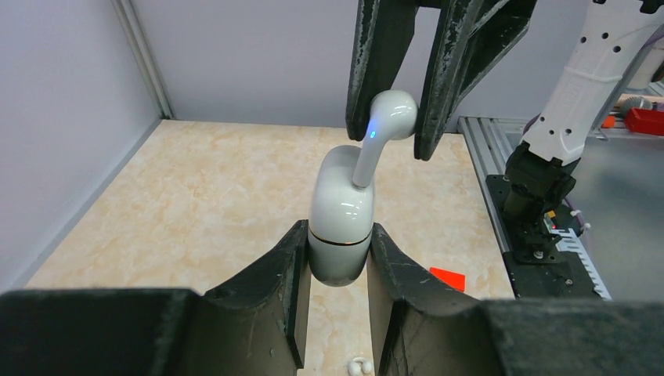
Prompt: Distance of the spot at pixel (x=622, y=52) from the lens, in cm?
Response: 36.4 cm

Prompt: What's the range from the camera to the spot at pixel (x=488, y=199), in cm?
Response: 61.5 cm

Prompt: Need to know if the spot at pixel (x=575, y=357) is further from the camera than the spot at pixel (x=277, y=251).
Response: nope

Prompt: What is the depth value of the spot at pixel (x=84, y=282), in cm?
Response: 49.0 cm

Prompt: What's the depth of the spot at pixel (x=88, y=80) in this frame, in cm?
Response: 62.6 cm

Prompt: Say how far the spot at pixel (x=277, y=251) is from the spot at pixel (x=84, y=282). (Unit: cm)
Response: 53.3 cm

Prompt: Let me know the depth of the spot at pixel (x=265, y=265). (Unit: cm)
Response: 9.3 cm

